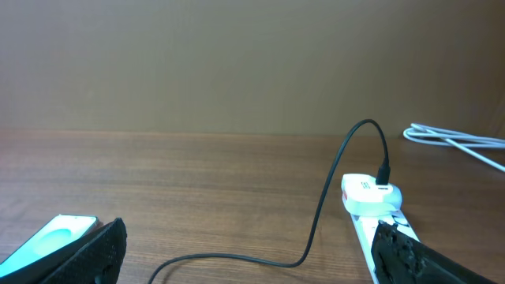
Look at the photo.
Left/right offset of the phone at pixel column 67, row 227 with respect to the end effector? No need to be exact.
left: 25 centimetres
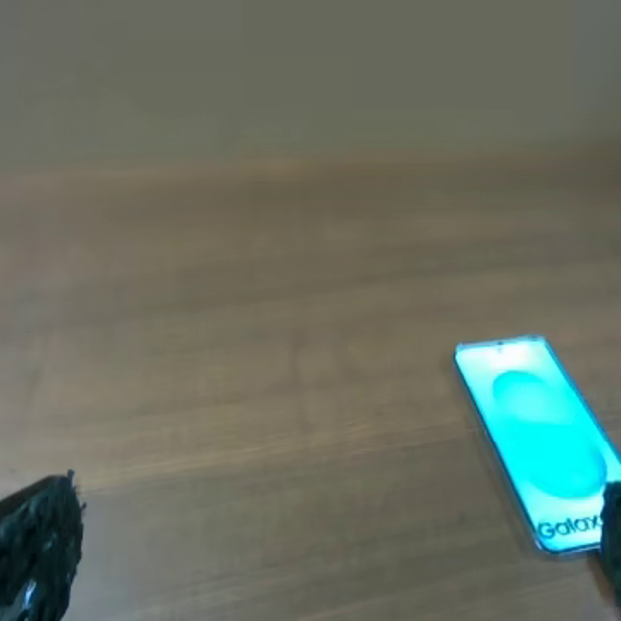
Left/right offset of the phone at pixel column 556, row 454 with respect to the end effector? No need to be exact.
right: 12 centimetres
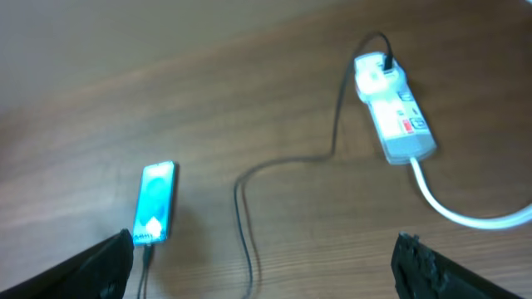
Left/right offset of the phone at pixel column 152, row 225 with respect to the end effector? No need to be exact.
left: 19 centimetres
